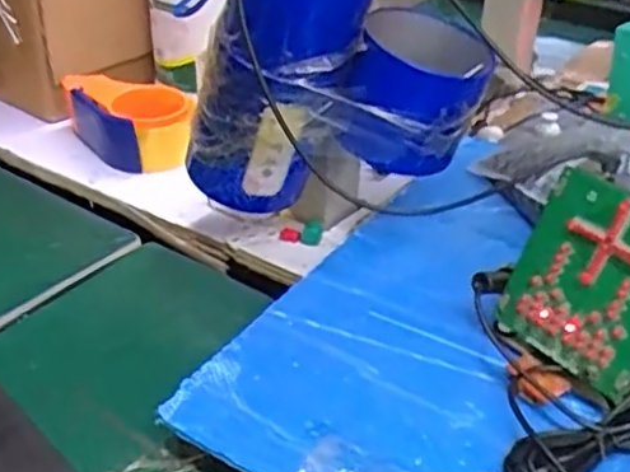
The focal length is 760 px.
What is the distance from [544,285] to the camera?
0.454m

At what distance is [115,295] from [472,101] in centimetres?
30.5

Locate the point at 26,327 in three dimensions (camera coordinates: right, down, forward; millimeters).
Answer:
(-217, 69, 560)

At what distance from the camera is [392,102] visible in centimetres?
52.9

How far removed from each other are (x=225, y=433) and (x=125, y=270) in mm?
233

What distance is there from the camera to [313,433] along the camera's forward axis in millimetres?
428

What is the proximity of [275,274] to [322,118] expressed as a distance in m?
0.159

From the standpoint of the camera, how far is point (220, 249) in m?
0.635

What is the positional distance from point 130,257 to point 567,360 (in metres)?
0.353

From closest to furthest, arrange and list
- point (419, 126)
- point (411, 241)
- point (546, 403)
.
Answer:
1. point (546, 403)
2. point (419, 126)
3. point (411, 241)

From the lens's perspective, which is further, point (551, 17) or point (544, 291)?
point (551, 17)

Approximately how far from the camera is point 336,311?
51.6 centimetres

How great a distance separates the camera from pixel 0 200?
0.774 meters

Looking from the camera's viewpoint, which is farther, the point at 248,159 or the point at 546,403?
the point at 248,159

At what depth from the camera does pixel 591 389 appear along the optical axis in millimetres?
450

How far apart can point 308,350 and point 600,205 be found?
0.625ft

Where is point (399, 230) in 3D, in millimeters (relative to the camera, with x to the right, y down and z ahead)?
(64, -4, 592)

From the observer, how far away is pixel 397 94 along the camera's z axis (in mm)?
527

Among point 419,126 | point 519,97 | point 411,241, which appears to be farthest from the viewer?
point 519,97

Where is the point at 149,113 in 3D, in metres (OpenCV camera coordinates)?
(-0.165, -0.122, 0.753)

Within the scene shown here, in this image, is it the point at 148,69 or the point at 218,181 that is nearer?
the point at 218,181

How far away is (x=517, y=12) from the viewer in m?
0.811

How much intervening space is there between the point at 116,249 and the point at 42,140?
279 mm
